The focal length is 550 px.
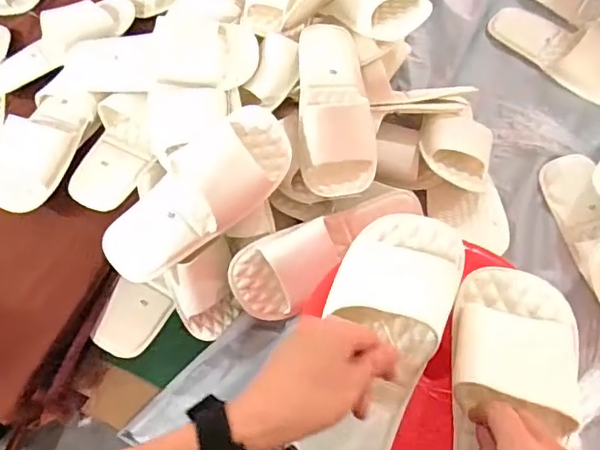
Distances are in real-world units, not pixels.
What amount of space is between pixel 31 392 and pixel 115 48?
45.2cm

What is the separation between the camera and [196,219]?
2.180 feet

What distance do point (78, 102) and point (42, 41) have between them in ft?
0.475

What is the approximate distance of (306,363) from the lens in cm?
35.6

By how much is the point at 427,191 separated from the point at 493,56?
0.322 m

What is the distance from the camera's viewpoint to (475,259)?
0.520m

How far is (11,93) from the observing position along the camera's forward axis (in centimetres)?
78.5

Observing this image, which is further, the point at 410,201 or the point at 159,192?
the point at 410,201

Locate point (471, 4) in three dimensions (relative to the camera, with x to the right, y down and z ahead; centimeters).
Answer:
(30.2, -38.9, 96.3)

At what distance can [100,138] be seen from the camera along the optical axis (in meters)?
0.735

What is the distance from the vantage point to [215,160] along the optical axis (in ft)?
2.112

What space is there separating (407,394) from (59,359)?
43.7cm

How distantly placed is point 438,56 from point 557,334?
59.6cm

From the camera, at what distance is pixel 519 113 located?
885mm

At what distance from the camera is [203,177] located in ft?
2.140

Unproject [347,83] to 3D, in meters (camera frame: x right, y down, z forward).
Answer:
(0.063, -0.188, 0.723)

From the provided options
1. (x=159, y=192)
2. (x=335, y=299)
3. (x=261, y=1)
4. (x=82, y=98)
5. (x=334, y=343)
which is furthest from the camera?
(x=261, y=1)

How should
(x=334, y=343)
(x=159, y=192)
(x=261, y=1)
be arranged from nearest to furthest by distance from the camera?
(x=334, y=343)
(x=159, y=192)
(x=261, y=1)

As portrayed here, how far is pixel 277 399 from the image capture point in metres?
0.343

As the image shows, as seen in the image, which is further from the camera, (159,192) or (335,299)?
(159,192)

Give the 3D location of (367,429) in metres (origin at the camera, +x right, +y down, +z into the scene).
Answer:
(0.055, 0.166, 0.443)

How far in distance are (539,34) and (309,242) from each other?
58.6cm

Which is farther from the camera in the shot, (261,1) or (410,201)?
(261,1)
